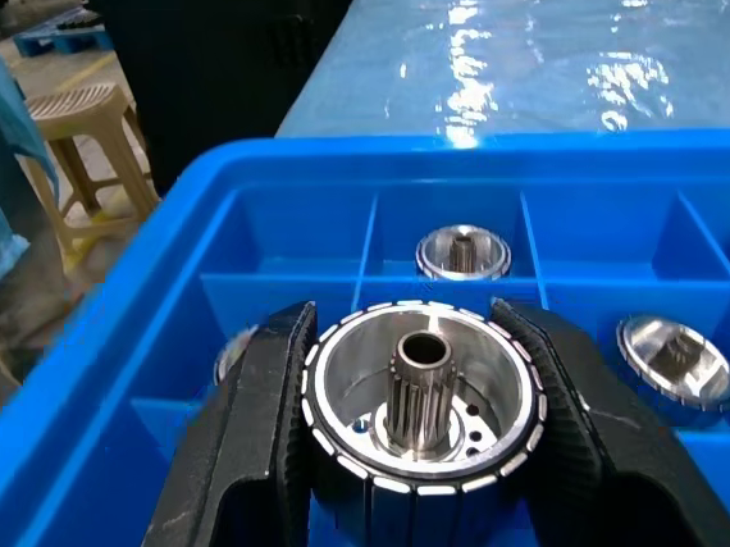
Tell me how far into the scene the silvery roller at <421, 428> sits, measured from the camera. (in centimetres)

7.3 cm.

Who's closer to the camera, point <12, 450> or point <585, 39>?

Point <12, 450>.

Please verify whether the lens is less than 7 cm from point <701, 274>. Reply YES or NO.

NO.

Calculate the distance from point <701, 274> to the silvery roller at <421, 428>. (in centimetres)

14.2 cm.

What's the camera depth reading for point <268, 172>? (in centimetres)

19.4 cm.

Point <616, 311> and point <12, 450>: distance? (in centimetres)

16.2 cm.

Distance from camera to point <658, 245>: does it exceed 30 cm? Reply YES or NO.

NO.

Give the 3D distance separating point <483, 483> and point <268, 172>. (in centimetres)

15.4 cm.

